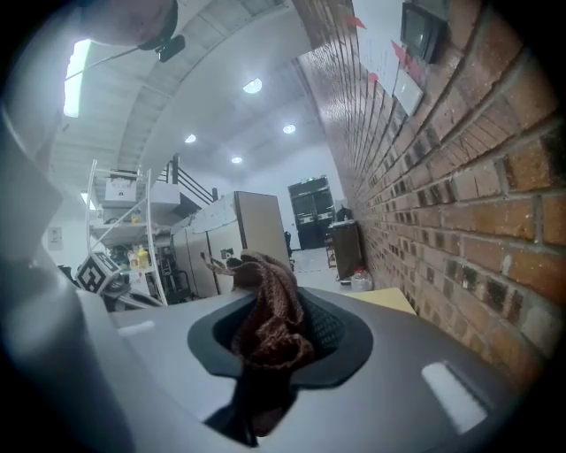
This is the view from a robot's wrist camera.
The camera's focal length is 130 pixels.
The depth of the point at 251,149 minus the depth of the point at 272,104 comes out to 203cm.
The point at 272,104 and the point at 393,149 sit about 545cm from each other.
Depth comparison of the point at 221,120 and the point at 393,149: the farther is the point at 221,120.
The Euclidean distance from the point at 251,149 to the point at 362,117 measures 652cm.
Between the point at 362,117 and the point at 291,218, the more distant from the lens is the point at 291,218.
The distance from the camera to the point at 350,272 is 190cm.
The actual distance between the point at 221,120 and the point at 350,272 is close to 609cm.
